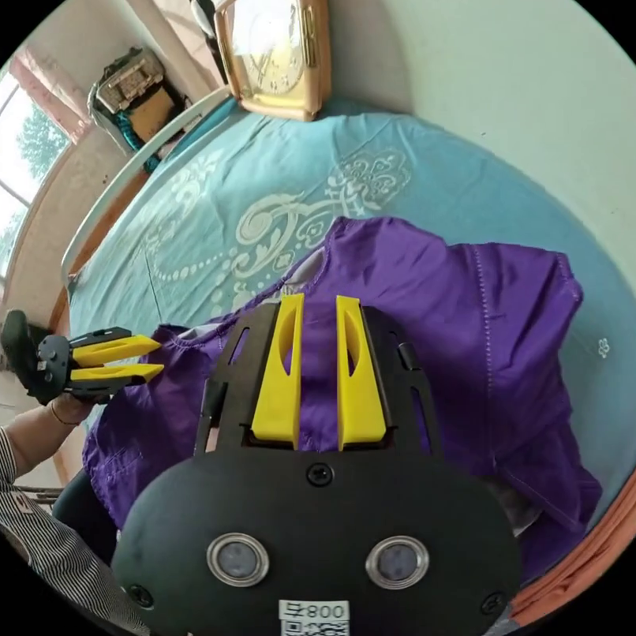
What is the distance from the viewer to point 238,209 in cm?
35.8

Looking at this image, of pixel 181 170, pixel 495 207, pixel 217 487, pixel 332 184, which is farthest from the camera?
pixel 181 170

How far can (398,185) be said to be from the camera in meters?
0.28

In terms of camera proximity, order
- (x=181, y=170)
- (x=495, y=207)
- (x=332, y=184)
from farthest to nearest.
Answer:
(x=181, y=170)
(x=332, y=184)
(x=495, y=207)

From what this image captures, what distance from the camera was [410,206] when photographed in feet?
0.88

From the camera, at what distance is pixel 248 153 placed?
408 mm

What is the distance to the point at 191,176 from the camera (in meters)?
0.45

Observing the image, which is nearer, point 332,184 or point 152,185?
point 332,184

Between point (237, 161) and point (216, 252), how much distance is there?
25.4 centimetres

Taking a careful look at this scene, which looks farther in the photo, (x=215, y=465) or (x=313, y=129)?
(x=313, y=129)

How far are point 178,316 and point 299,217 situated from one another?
0.26 meters

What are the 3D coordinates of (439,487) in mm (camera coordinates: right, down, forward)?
(31, 44, 42)

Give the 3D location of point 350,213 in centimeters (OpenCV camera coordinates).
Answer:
(4.6, -14.7, 28.9)

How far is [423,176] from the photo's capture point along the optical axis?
0.892 ft

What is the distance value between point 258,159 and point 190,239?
22.2 cm

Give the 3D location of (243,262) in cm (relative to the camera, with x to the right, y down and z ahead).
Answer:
(-11.5, -8.4, 32.1)

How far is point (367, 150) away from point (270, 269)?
273mm

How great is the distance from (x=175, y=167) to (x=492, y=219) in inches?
31.52

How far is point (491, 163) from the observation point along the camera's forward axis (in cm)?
24.1

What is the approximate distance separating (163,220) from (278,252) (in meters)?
0.37

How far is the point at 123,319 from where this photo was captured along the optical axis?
0.38m

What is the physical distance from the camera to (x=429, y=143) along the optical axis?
28.3 centimetres
